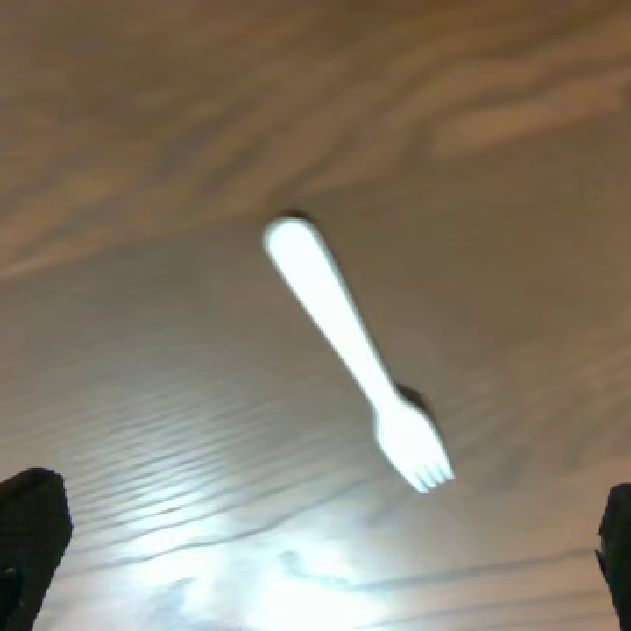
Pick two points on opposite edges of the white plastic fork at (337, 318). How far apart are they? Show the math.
Physical size ≈ 16.2 cm
Edge pixels: (279, 217), (435, 485)
Size in pixels = √((435 - 279)² + (485 - 217)²) = 310 px
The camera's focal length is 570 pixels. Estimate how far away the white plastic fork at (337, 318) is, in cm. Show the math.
Depth = focal length · physical size / size in pixels = 570 · 16.2 / 310 = 29.8 cm
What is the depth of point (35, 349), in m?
0.287
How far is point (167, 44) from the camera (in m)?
0.266
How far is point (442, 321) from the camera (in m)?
0.290
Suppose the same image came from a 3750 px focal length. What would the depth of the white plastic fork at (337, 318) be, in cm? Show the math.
Depth = focal length · physical size / size in pixels = 3750 · 16.2 / 310 = 196.0 cm
